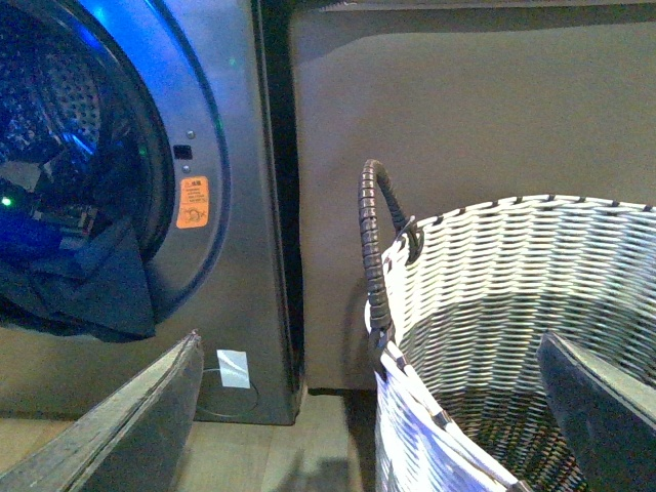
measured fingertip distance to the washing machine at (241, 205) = 37.3 cm.
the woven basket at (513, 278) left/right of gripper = Right.
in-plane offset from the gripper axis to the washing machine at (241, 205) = 10.5 cm to the left, 11.2 cm down.
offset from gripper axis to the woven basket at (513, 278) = 20.2 cm to the right, 19.0 cm down.
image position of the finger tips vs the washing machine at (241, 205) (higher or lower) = Lower.
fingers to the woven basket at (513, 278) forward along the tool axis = 31.3 cm.
